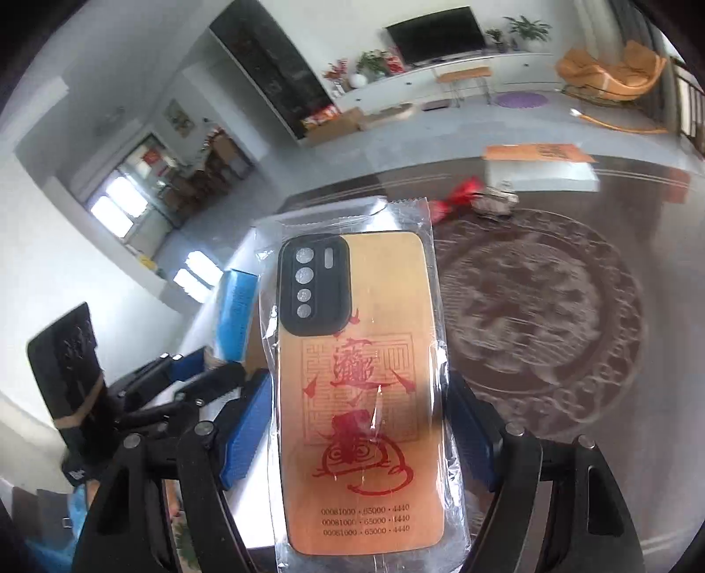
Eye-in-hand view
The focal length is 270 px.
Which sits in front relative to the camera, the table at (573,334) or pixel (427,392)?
pixel (427,392)
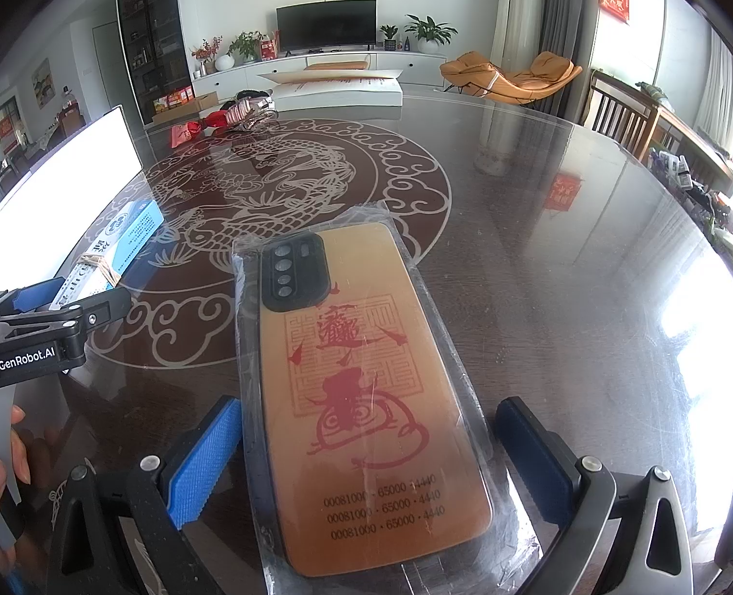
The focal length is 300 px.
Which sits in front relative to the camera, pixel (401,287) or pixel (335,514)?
pixel (335,514)
